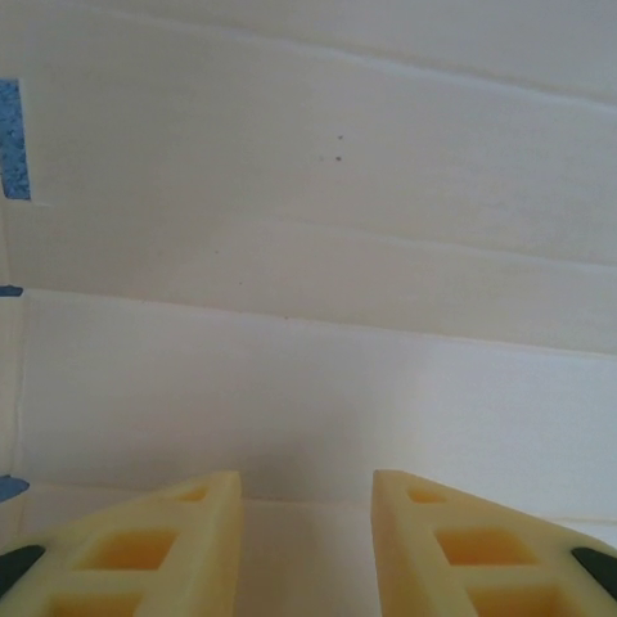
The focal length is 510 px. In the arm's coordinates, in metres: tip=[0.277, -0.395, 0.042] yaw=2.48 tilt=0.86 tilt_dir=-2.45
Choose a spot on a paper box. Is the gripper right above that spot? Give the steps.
Paper box: at (325, 243)
Where the gripper would land: (293, 500)
Error right in the image ≈ 0.001 m
Error up in the image ≈ 0.046 m
Image right, in the arm's axes = (cos(yaw), sin(yaw)) = (cos(2.48), sin(2.48)) = (-0.789, 0.614)
Image up, in the arm's axes = (-sin(yaw), cos(yaw)) = (-0.614, -0.789)
Move = error right × image right + error up × image up = 0.001 × (-0.789, 0.614) + 0.046 × (-0.614, -0.789) = (-0.029, -0.036) m
Goal = tip + move = (0.277, -0.395) + (-0.029, -0.036) = (0.248, -0.431) m
Distance to move = √((-0.029)² + (-0.036)²) = 0.046 m
Lined up (within 0.02 m)? 0.046 ≥ 0.02, so no
